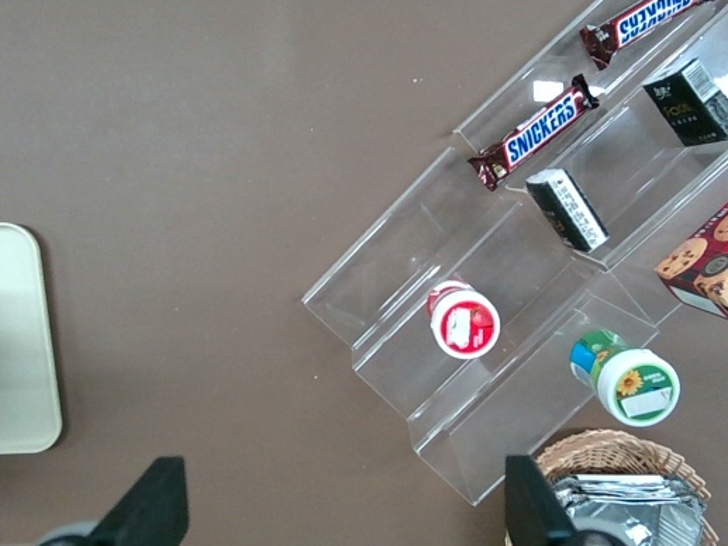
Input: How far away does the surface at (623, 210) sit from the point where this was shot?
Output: It's roughly 583 mm from the lens.
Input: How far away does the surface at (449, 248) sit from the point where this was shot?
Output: It's roughly 600 mm from the lens.
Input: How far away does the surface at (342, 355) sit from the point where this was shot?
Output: It's roughly 624 mm from the lens.
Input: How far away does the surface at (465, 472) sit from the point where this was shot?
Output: It's roughly 532 mm from the lens.
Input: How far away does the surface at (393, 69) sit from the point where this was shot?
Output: It's roughly 577 mm from the lens.
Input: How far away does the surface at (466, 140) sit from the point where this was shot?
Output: It's roughly 583 mm from the lens.
